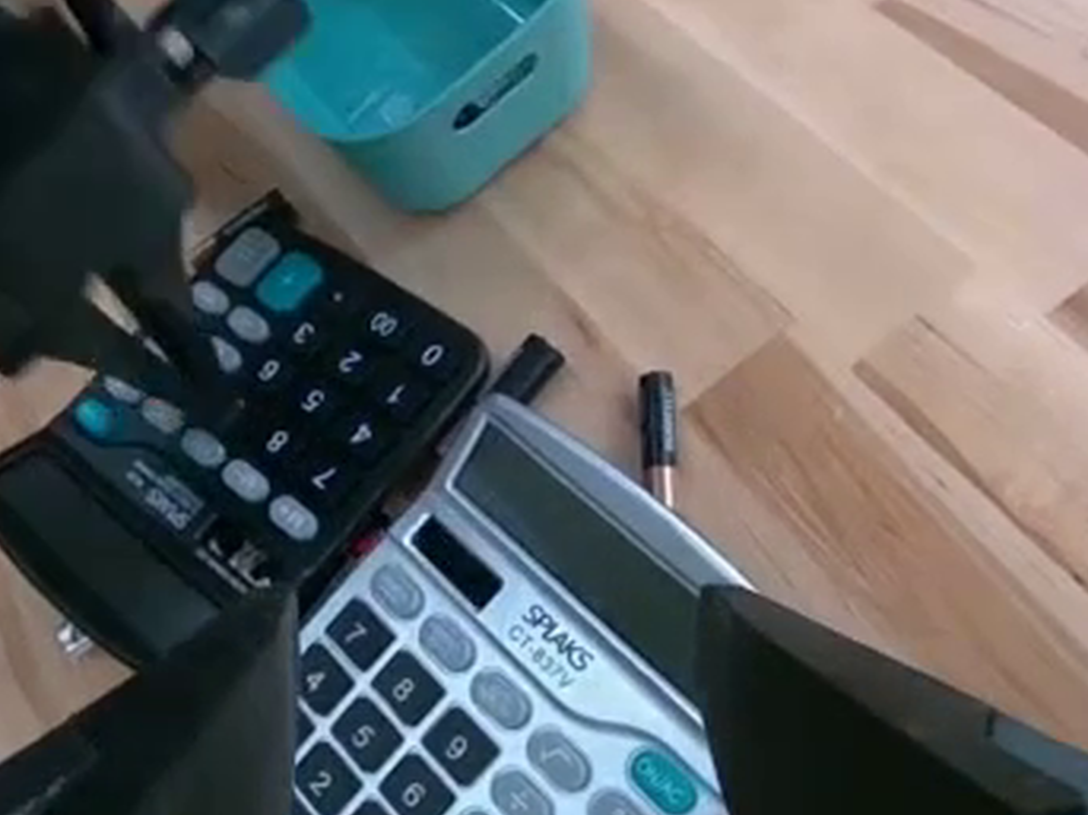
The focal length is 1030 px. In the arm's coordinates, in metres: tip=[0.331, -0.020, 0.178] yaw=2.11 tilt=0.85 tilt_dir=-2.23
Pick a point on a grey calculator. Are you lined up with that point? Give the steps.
Grey calculator: pixel (505, 803)
Spot straight below the gripper: (725, 790)
Gap right in the picture ≈ -0.050 m
Gap up in the picture ≈ -0.004 m
Picture right, in the arm's axes = (cos(yaw), sin(yaw)) = (cos(2.11), sin(2.11)) = (-0.513, 0.858)
Picture up, in the arm's axes = (-sin(yaw), cos(yaw)) = (-0.858, -0.513)
Move = gap right · picture right + gap up · picture up = -0.050 · (-0.513, 0.858) + (-0.004) · (-0.858, -0.513) = (0.029, -0.041) m
New position = tip + move = (0.331, -0.020) + (0.029, -0.041) = (0.360, -0.061) m
Length of the move = √(0.029² + (-0.041)²) = 0.050 m
Lined up (within 0.02 m)? 0.050 ≥ 0.02, so no
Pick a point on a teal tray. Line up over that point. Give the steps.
Teal tray: pixel (483, 80)
Spot straight below the gripper: (725, 790)
Gap right in the picture ≈ -0.040 m
Gap up in the picture ≈ 0.199 m
Picture right, in the arm's axes = (cos(yaw), sin(yaw)) = (cos(2.11), sin(2.11)) = (-0.513, 0.858)
Picture up, in the arm's axes = (-sin(yaw), cos(yaw)) = (-0.858, -0.513)
Move = gap right · picture right + gap up · picture up = -0.040 · (-0.513, 0.858) + 0.199 · (-0.858, -0.513) = (-0.150, -0.136) m
New position = tip + move = (0.331, -0.020) + (-0.150, -0.136) = (0.181, -0.156) m
Length of the move = √((-0.150)² + (-0.136)²) = 0.202 m
Lined up already (within 0.02 m)? 0.202 ≥ 0.02, so no
